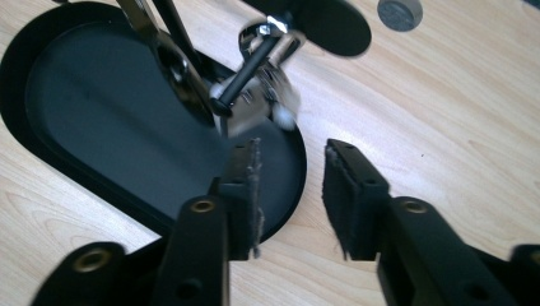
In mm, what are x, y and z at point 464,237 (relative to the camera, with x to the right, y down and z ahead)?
(190, 83, 268)

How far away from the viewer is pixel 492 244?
0.27 metres

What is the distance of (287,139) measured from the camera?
0.894 ft

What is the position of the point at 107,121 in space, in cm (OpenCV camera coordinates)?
(-15.9, -3.0, 27.0)

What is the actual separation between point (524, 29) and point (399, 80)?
153mm

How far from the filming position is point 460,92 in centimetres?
28.8

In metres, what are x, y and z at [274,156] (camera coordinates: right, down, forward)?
(0.005, 0.003, 0.270)

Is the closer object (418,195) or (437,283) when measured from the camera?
(437,283)

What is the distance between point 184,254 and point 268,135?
0.22 meters

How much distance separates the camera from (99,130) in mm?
269

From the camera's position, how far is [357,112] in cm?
28.1

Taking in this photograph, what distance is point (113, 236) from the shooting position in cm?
25.8

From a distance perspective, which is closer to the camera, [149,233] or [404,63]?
[149,233]

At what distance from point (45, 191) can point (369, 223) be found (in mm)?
306

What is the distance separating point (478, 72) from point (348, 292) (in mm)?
264

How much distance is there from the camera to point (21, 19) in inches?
11.05

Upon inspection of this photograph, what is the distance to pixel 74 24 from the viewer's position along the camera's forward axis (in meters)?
0.27

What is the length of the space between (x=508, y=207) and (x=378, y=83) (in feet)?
0.58

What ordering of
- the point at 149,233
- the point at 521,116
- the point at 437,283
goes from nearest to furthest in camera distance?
the point at 437,283 < the point at 149,233 < the point at 521,116

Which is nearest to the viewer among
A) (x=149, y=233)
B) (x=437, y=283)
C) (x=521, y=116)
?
(x=437, y=283)

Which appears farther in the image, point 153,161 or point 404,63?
point 404,63

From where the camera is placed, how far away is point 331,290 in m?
0.26

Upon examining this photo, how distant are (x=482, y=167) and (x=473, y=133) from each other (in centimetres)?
3.6
